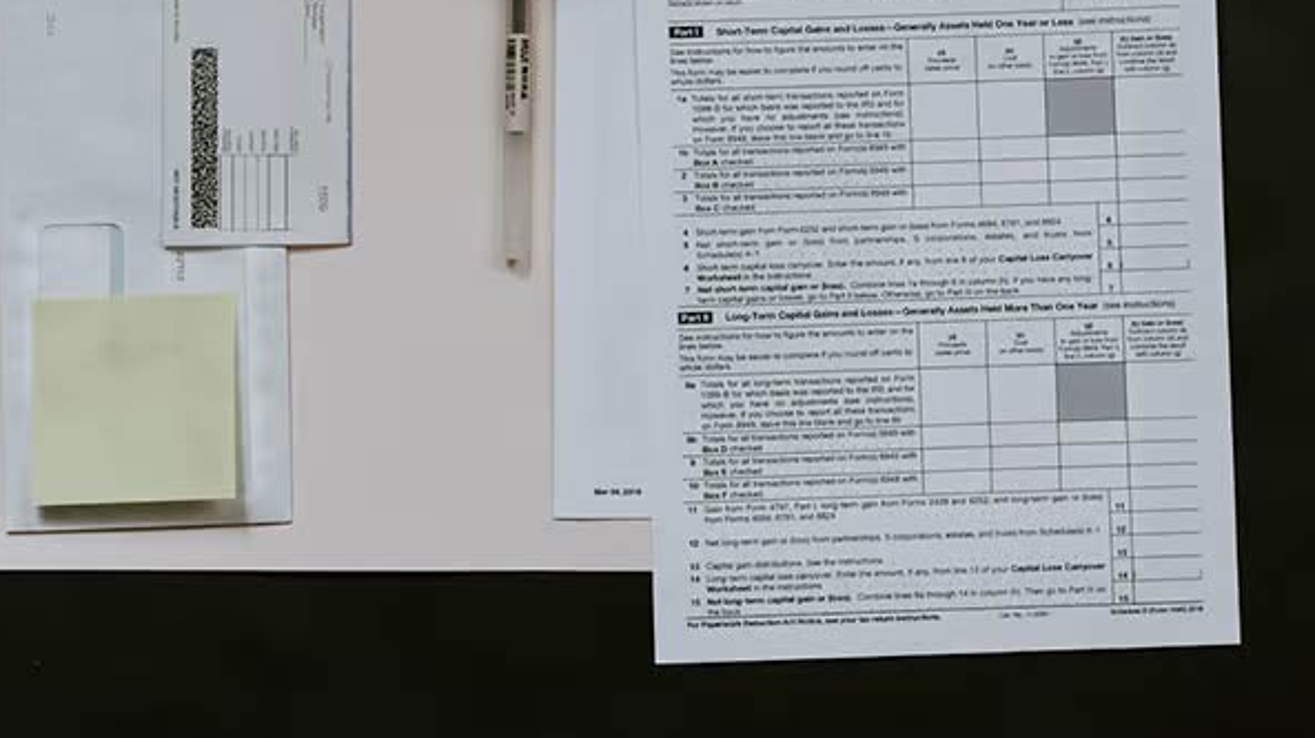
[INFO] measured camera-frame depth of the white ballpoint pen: 71.9 cm
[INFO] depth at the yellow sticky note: 71.6 cm
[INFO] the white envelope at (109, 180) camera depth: 72.2 cm
